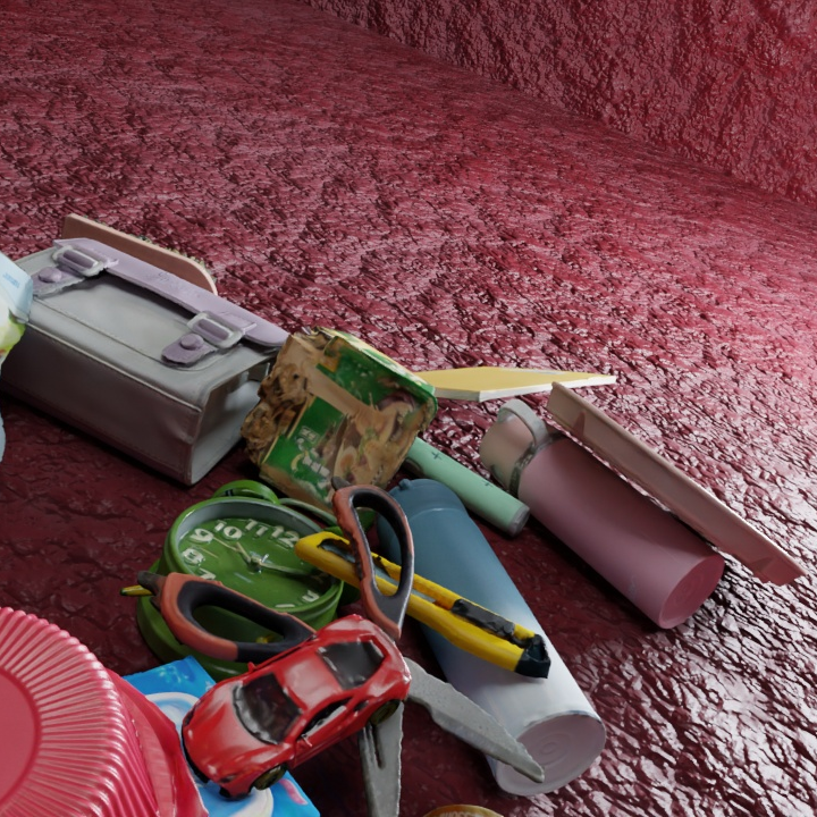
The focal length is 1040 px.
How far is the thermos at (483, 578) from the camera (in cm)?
62.5
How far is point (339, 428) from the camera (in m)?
0.698
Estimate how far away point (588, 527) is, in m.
0.733
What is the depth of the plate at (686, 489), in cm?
78.4
